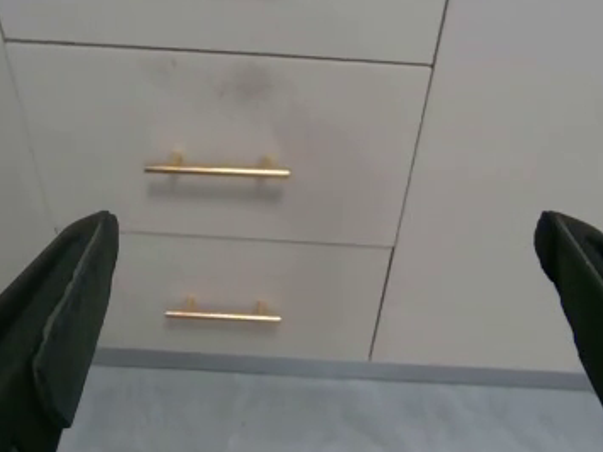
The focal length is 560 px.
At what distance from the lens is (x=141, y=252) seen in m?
0.71

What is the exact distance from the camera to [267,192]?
2.147 feet

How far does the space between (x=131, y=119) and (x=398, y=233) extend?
342mm

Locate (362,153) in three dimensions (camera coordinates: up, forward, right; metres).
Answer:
(0.080, 0.621, 0.068)

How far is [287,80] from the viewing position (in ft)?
1.85

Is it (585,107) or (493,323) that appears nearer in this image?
(585,107)

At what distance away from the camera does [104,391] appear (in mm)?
811

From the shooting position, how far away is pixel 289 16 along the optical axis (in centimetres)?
52.5

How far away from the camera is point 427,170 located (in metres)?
0.64

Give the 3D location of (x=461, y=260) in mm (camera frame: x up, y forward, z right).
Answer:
(-45, 729, 208)

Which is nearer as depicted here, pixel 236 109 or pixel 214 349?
pixel 236 109

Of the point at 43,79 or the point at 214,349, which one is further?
the point at 214,349

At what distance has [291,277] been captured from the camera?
2.442 ft

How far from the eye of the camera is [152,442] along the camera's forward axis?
0.76 m

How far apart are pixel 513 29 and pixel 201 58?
0.992 feet

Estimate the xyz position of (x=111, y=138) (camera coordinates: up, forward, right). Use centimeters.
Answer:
(9.5, 60.4, -20.7)

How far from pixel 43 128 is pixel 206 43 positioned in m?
0.21

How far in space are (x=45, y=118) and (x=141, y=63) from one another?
12.8 centimetres

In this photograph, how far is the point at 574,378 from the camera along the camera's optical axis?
90.0cm

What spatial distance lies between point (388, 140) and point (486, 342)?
1.314 feet

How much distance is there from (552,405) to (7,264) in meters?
0.83
